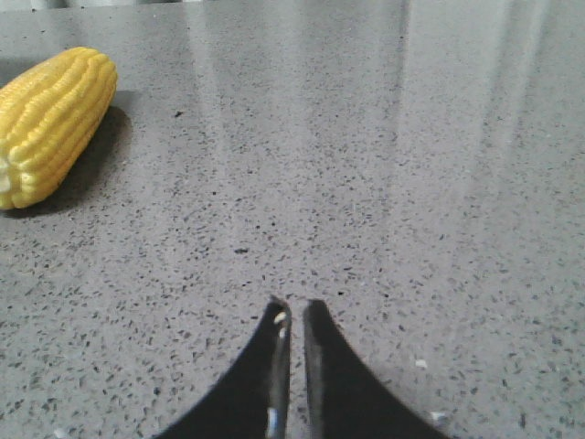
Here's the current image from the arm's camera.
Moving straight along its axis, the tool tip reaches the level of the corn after 13.6cm.
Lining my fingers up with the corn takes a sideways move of 12.2cm to the left.
